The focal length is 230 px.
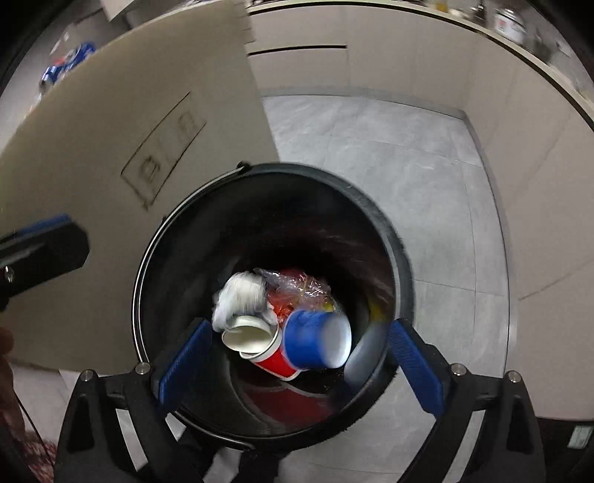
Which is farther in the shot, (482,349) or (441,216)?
(441,216)

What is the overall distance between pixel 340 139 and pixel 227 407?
130.5cm

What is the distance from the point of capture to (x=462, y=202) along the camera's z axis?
0.894m

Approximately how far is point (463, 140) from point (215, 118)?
1.487 meters

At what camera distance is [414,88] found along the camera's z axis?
109.3 centimetres

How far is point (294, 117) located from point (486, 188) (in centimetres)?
126.9

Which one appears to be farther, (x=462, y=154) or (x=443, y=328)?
(x=462, y=154)

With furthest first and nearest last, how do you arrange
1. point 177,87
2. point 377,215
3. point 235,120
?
point 235,120, point 177,87, point 377,215

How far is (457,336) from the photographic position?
68.4cm

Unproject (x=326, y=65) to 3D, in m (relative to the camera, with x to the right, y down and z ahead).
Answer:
(0.185, -1.306, 1.145)

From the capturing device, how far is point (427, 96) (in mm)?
1101

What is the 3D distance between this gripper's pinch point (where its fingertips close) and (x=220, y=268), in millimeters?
182

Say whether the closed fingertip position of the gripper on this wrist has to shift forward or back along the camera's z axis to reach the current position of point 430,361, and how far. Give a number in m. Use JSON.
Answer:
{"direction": "back", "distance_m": 0.058}

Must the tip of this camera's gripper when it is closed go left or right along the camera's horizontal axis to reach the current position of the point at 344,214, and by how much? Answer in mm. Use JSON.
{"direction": "right", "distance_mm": 40}

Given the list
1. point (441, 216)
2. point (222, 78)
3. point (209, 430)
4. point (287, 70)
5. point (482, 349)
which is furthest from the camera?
point (287, 70)

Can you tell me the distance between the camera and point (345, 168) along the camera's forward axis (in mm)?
1068

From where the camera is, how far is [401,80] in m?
1.082

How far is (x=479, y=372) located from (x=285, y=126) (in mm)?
1660

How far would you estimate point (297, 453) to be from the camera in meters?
0.610

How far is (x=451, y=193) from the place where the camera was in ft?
3.030

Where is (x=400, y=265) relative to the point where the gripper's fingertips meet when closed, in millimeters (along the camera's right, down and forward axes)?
(74, -30, 28)

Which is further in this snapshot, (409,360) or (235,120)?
(235,120)

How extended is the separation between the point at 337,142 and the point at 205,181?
3.245 ft

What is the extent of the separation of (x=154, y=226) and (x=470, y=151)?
159.4cm

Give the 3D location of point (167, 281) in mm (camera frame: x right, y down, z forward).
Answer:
(-146, 28, 222)

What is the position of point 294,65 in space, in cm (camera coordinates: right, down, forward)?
(-3.1, -134.6, 119.3)

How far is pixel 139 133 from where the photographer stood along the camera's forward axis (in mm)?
221
